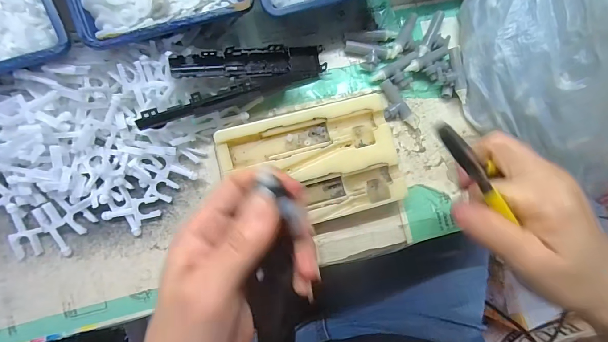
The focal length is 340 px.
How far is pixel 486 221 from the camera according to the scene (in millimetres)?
183

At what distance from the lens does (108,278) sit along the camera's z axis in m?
0.26

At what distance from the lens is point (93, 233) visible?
0.26 meters

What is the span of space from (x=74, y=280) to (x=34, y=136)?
11.0cm

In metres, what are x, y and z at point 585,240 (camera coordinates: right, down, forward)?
(0.147, 0.036, 0.175)

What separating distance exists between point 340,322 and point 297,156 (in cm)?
22.9

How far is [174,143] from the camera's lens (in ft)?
0.84

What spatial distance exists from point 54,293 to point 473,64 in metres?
0.38

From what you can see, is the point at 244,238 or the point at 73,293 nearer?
the point at 244,238

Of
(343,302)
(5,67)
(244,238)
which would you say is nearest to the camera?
(244,238)

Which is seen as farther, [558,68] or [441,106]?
[441,106]

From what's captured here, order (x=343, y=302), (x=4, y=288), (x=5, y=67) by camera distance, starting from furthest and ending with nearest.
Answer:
(x=343, y=302), (x=4, y=288), (x=5, y=67)

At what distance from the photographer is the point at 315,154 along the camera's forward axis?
266 mm

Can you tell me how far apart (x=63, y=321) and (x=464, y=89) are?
0.37 meters

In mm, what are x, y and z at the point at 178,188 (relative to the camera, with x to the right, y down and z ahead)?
(-99, 14, 265)

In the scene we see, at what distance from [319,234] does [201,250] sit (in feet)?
0.45

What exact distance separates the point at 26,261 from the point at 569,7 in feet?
1.46

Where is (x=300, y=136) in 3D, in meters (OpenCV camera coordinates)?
(-0.003, -0.028, 0.271)

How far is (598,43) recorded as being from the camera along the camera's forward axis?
23.3cm

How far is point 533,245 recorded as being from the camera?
0.572 ft

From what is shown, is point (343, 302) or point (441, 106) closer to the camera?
point (441, 106)

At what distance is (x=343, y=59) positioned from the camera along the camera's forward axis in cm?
29.5

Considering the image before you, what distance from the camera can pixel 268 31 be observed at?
0.29 m
